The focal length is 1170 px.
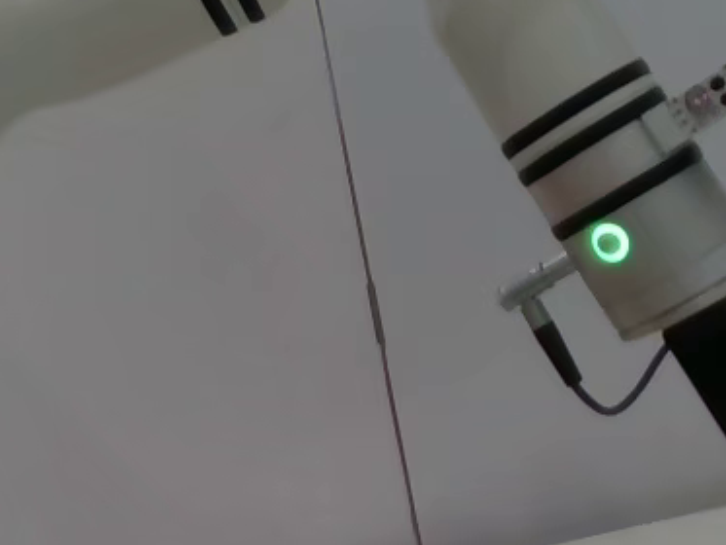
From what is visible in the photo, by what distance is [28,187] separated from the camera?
79.5 centimetres

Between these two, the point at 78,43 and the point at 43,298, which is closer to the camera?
the point at 78,43

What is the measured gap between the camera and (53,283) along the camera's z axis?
0.806m

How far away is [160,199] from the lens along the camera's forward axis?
0.806m

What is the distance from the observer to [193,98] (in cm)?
79.9

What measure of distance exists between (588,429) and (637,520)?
0.244 ft

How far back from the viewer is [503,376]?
2.756 ft

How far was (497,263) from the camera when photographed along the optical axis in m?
0.832

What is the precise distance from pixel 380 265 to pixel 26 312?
0.246m

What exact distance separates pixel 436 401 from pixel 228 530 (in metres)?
0.172

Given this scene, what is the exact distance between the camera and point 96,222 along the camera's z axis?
804mm

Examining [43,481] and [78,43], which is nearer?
[78,43]

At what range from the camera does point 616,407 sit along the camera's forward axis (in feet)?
2.645

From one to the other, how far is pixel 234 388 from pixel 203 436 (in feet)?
0.132

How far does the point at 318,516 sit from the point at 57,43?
1.715 ft

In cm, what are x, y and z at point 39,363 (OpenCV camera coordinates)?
(-22.2, 6.2, 81.0)

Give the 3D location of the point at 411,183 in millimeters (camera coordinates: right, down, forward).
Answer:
(34, -62, 820)

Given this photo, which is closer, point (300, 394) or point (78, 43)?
point (78, 43)

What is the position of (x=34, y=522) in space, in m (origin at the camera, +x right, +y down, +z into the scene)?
(-0.227, 0.173, 0.818)

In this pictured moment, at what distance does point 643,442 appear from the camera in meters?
0.853

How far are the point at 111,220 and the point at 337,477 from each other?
9.43 inches
